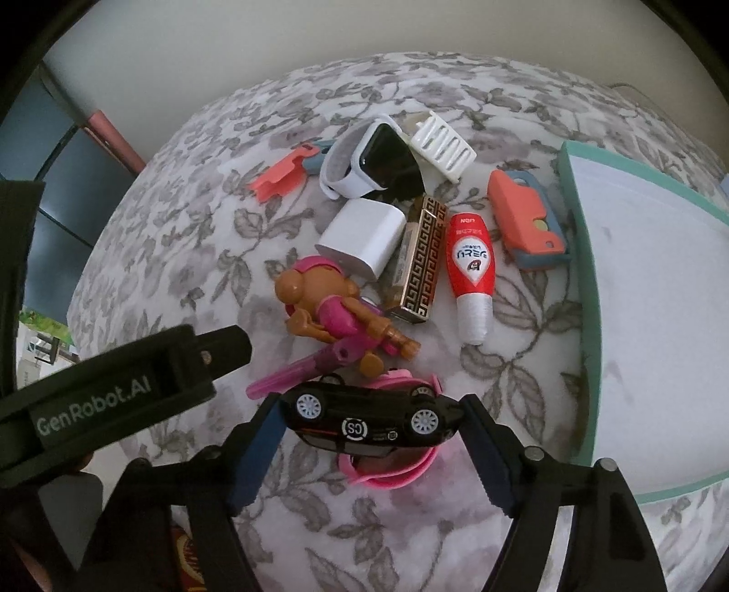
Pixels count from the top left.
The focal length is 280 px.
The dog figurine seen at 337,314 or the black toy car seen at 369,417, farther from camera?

dog figurine

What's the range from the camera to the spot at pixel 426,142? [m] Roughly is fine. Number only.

0.15

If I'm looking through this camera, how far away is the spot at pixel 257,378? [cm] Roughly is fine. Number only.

17

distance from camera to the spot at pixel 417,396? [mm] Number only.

106

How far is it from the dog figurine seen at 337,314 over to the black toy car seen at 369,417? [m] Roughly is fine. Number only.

0.05

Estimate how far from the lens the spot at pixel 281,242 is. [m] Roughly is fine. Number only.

0.21

